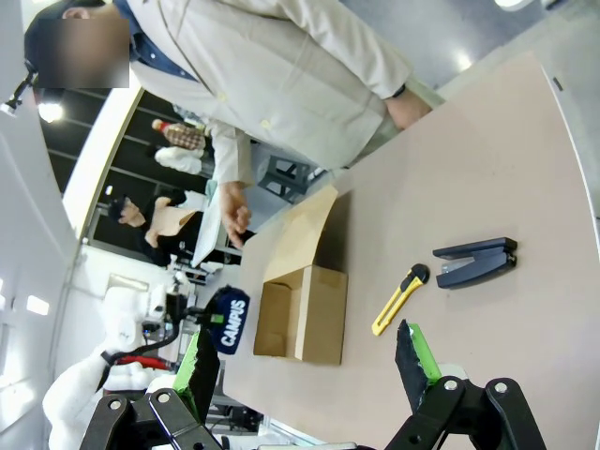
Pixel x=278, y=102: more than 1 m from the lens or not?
No.
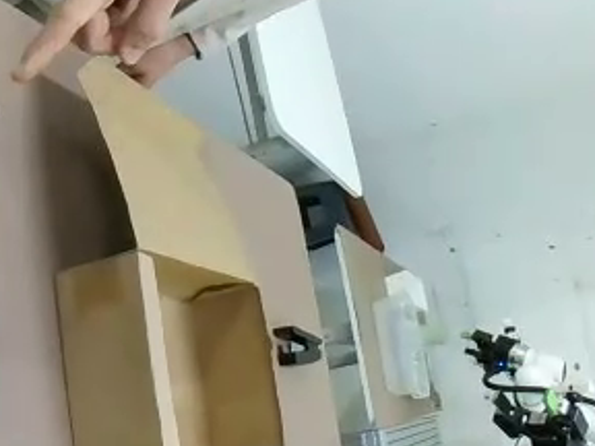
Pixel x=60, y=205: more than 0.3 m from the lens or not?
Yes.
